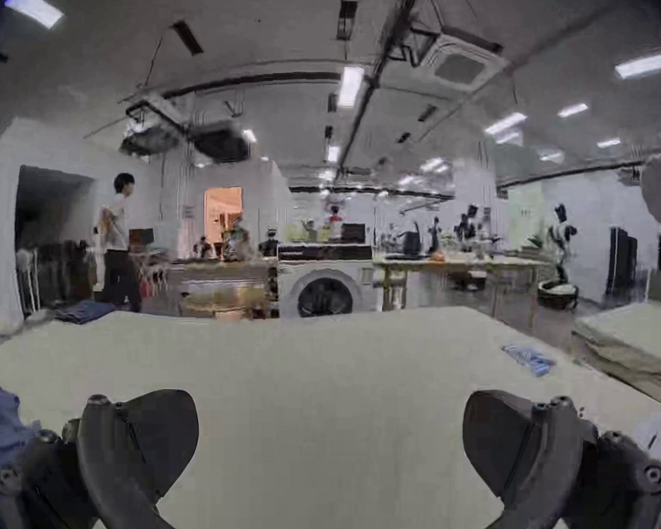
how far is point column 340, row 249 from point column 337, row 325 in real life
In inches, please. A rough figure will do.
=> ~25 inches
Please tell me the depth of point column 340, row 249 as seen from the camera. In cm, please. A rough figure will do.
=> ~142 centimeters
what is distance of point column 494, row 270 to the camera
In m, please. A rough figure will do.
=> ~1.54 meters
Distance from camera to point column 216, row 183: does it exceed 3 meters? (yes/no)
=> yes
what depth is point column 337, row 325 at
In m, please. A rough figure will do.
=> ~0.85 meters
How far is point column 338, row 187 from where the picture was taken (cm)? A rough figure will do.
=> ~855 centimeters
